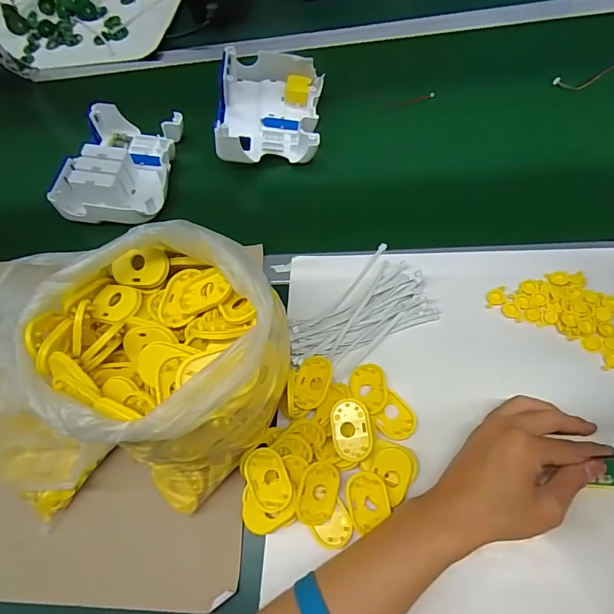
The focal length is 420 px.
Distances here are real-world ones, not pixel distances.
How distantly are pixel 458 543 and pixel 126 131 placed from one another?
68.0 centimetres

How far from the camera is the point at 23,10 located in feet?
2.882

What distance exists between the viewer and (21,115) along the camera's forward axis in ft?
2.857

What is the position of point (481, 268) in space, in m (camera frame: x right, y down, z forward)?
(0.194, -0.042, 0.469)

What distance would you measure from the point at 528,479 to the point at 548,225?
0.453 metres

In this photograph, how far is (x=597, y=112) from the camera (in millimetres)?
577

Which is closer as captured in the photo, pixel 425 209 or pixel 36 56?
pixel 425 209

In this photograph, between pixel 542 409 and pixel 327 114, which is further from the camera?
pixel 327 114

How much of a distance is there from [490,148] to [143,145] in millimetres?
520

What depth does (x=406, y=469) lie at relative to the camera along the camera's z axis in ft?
1.246

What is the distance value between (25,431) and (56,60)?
2.423 ft

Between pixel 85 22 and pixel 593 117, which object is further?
pixel 85 22

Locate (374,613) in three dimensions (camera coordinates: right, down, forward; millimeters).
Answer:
(47, 216, 299)

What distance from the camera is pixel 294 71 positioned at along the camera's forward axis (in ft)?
2.101

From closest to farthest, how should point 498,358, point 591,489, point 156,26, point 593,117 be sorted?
point 591,489
point 498,358
point 593,117
point 156,26

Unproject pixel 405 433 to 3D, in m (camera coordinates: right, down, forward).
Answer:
(0.095, 0.122, 0.408)

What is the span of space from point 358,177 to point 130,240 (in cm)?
40.2

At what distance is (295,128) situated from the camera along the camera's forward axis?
1.981 ft

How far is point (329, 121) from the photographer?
607mm

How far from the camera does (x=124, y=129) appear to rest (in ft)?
2.134

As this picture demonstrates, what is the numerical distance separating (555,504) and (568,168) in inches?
19.31

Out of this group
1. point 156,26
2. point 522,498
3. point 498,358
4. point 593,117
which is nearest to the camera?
point 522,498

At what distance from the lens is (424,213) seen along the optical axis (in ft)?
2.182
